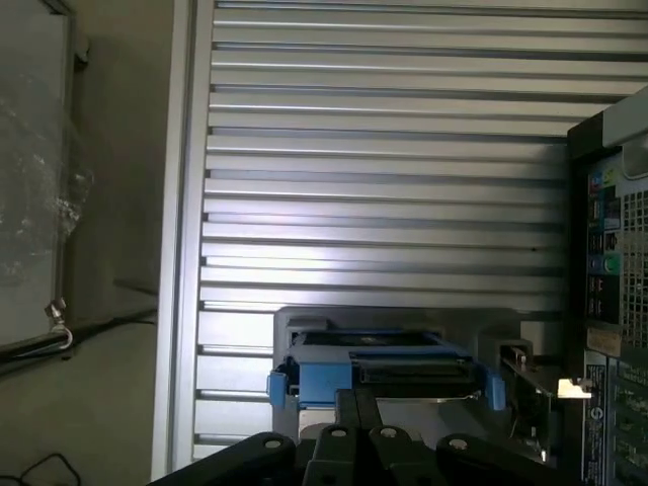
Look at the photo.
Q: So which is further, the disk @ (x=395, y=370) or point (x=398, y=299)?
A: point (x=398, y=299)
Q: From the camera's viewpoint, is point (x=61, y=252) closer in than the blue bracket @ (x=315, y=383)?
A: nope
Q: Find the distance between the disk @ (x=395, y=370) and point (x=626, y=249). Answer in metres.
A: 0.217 metres
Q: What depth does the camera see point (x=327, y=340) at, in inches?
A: 11.1 inches
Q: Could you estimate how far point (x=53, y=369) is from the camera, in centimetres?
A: 119.6 centimetres
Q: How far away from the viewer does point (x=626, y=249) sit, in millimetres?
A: 293 millimetres
